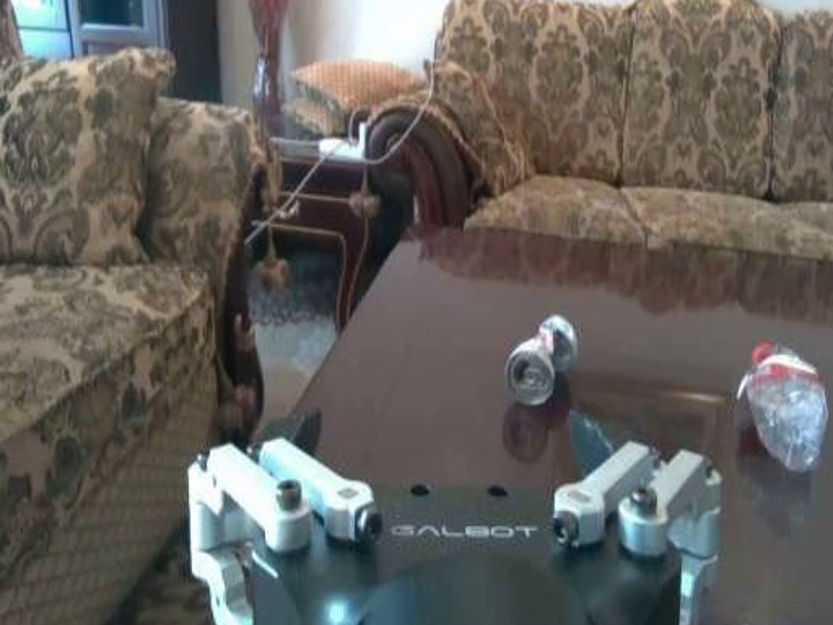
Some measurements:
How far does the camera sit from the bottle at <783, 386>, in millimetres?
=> I'd say 546 millimetres.
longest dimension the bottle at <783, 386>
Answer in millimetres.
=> Approximately 141 millimetres.
